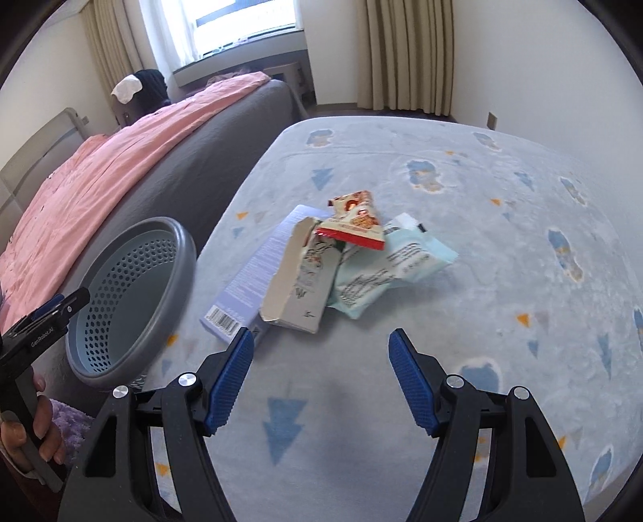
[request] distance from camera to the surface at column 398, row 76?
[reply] 1281 millimeters
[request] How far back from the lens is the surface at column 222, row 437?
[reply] 150 millimeters
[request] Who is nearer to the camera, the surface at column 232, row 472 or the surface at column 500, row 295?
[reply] The surface at column 232, row 472
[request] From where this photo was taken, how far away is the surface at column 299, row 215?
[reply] 238 millimeters
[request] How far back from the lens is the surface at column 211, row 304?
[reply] 189 millimeters
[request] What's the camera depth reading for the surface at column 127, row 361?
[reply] 173 millimeters
